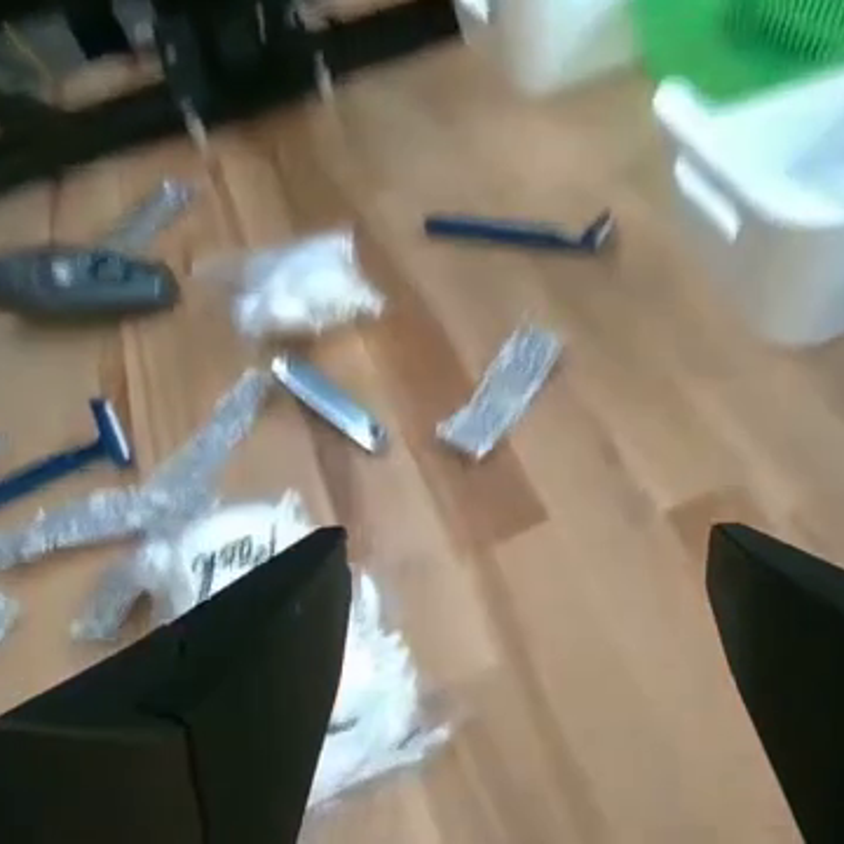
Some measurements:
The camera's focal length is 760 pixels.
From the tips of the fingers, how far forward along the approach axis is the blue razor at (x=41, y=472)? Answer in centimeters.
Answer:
26.1 centimeters.
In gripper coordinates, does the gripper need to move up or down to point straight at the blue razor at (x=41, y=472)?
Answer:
Down.
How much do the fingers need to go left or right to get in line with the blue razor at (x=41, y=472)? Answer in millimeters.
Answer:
235 millimeters to the left.
